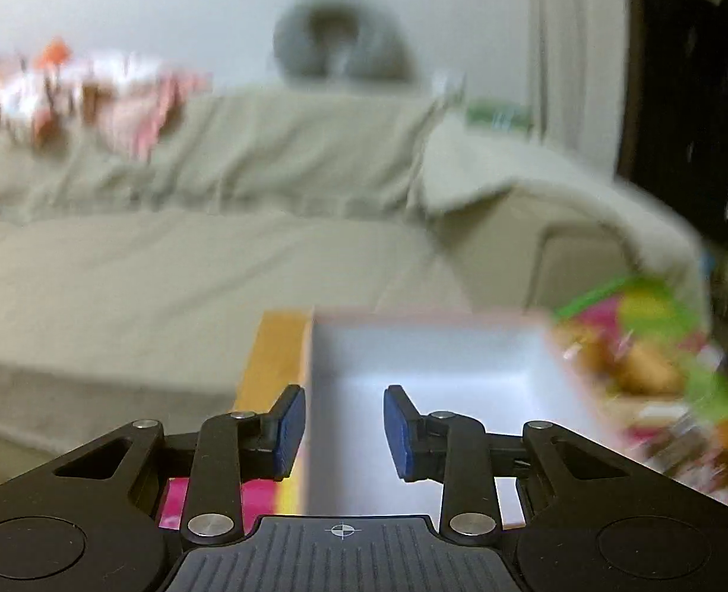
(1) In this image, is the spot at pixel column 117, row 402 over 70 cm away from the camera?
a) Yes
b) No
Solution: b
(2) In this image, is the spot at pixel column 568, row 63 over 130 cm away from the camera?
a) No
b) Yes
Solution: a
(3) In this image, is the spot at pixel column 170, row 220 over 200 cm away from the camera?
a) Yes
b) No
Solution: b
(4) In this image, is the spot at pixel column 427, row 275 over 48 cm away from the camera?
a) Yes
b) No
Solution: a
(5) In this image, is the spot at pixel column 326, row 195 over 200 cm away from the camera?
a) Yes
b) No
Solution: b
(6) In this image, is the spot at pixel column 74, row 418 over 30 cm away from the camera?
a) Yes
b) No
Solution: a
